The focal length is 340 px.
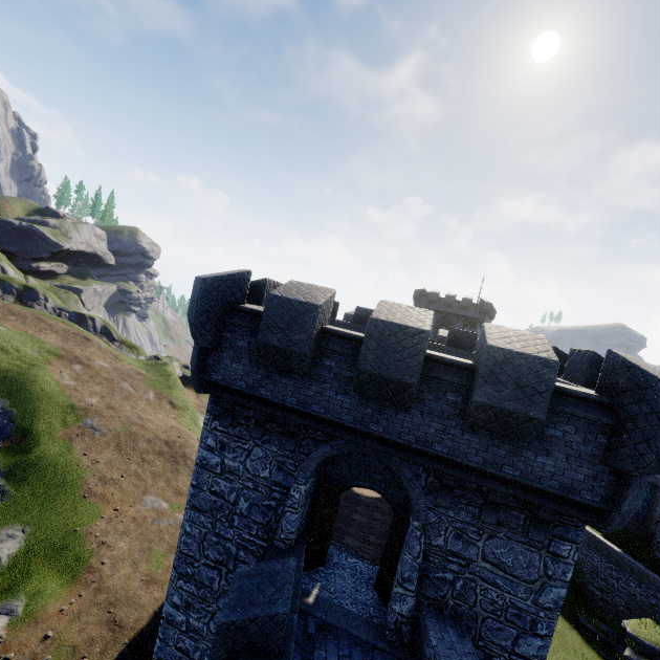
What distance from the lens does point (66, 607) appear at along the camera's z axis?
16459 millimetres

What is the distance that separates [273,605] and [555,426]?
6.57 meters

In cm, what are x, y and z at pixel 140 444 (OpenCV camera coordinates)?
(-1674, 1021, 2952)

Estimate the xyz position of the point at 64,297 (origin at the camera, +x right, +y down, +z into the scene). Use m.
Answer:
(-50.01, -6.10, 62.84)

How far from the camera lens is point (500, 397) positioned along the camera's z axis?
682 centimetres

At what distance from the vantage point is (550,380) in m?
6.59

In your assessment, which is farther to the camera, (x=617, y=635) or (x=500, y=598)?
(x=617, y=635)

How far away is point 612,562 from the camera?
2430 centimetres

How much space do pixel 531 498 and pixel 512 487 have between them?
0.38m

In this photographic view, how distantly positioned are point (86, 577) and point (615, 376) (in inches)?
1002

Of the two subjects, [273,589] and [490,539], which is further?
[490,539]

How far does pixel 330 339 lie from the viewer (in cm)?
829

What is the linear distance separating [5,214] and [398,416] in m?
90.9

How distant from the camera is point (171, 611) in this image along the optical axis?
32.8 feet

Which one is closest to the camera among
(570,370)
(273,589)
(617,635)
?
(273,589)

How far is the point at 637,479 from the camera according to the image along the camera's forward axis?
262 inches

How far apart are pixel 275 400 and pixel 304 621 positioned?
211 inches

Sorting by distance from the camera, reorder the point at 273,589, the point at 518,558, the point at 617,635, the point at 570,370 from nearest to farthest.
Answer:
the point at 273,589 < the point at 518,558 < the point at 570,370 < the point at 617,635

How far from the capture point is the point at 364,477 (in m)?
9.69

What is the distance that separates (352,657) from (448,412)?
5.94 metres

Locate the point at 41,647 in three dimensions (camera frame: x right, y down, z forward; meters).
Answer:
(-12.81, 14.13, 14.72)

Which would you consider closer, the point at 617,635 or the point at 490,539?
the point at 490,539

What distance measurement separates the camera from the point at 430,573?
809 centimetres
